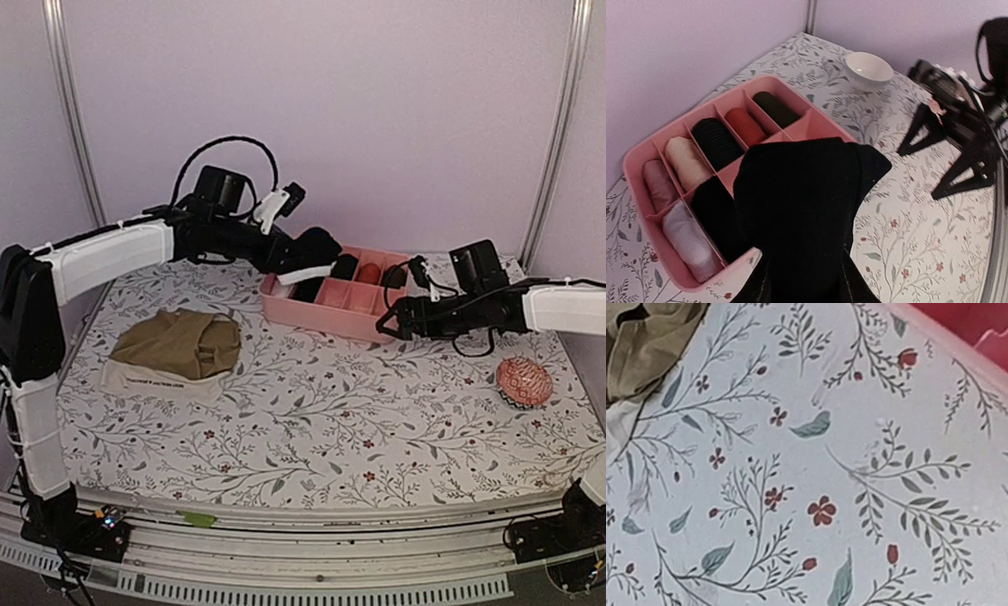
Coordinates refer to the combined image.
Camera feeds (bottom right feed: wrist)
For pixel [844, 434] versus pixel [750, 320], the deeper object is pixel [750, 320].
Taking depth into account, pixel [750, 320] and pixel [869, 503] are 165 mm apart.
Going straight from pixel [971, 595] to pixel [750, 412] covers 178 mm.
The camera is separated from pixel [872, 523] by 238 mm.
